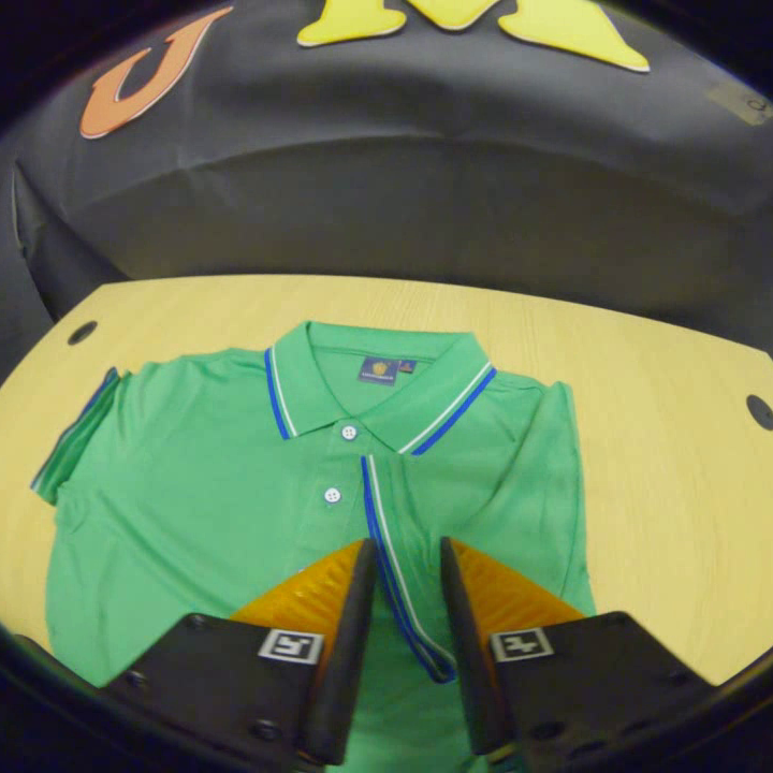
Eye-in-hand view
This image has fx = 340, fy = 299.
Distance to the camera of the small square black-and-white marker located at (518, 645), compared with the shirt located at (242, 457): closer.
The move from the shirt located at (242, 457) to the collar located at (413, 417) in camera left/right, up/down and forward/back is 0.113m to the right, 0.030m up and 0.024m forward.
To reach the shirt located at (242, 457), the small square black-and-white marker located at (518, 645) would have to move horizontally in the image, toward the left.
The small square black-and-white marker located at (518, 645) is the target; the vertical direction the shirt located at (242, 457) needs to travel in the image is down.
